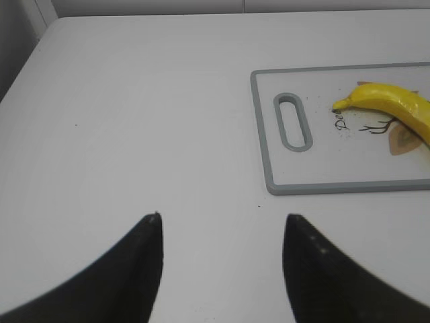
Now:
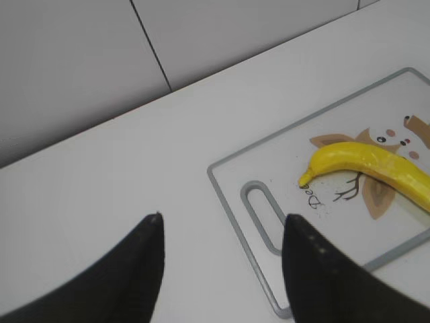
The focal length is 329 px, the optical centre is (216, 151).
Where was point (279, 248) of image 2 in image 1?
[293, 145]
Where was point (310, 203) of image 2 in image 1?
[337, 125]
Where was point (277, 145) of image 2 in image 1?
[324, 76]
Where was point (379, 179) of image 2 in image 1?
[413, 128]
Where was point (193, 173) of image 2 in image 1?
[237, 73]
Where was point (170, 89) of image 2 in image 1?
[243, 11]
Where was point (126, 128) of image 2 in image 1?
[191, 24]
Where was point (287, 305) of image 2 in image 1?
[281, 187]
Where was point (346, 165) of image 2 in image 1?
[385, 104]
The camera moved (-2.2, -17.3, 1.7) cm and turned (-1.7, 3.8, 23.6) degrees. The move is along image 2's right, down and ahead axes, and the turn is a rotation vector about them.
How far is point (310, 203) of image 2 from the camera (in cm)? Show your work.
Same point in image 1: (337, 125)
Lens distortion: small
Without the rotation = (337, 125) rotated by (1.7, -3.8, -23.6) degrees = (292, 75)
Parallax in y = 75 - 203 = -128 px
Pixels from centre = 75 - 151 = -76 px
Depth = (focal length * move down - pixels from centre * move ahead) / parallax = (329 * (-17.3) - (-76) * 1.7) / (-128) = (-5691.7 - (-129.2)) / (-128) = -5562.5 / (-128) = 43.5 cm
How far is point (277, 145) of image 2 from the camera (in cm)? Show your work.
Same point in image 1: (324, 76)
Lens distortion: small
Without the rotation = (324, 76) rotated by (1.7, -3.8, -23.6) degrees = (261, 35)
Parallax in y = 35 - 145 = -110 px
Pixels from centre = 35 - 151 = -116 px
Depth = (focal length * move down - pixels from centre * move ahead) / parallax = (329 * (-17.3) - (-116) * 1.7) / (-110) = (-5691.7 - (-197.2)) / (-110) = -5494.5 / (-110) = 50.0 cm
